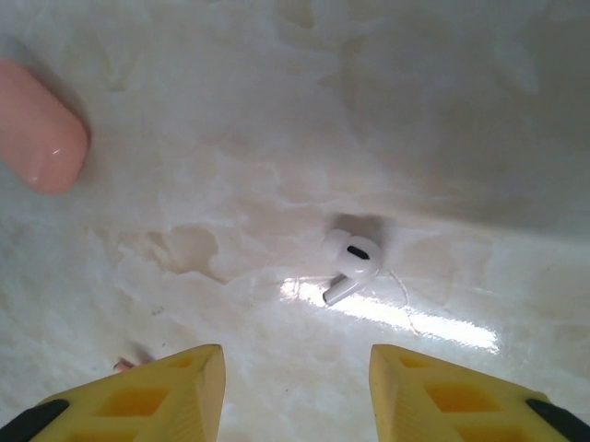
[request] For the log: distance between the loose white earbud at (352, 261) and the table at (460, 139) (mm)? No need to be exact.
[reply] 54 mm
[request] For the log: distance between the coral case at (41, 129) and the spot at (329, 140) (mm)? No need to be exact.
[reply] 126 mm
[request] For the log: distance between the spot at (375, 187) and the spot at (386, 117) (mm)? No need to be exact.
[reply] 24 mm
[request] For the log: distance between the spot at (310, 276) and the spot at (300, 33) (mm)? No need to be exact.
[reply] 90 mm
[request] For the log: distance between the spot at (146, 44) and the spot at (140, 18) (mm)? No need to be exact.
[reply] 9 mm
[request] I'm trying to figure out if the coral case at (41, 129) or the loose white earbud at (352, 261) is closer to the camera. Which?
[reply] The loose white earbud
[request] Who's farther from the camera here, the table at (460, 139) or the spot at (310, 276)?
[reply] The spot at (310, 276)
[request] Tell me the distance from the viewpoint to the spot at (146, 44). In mm, please. No need to be exact.
[reply] 142 mm
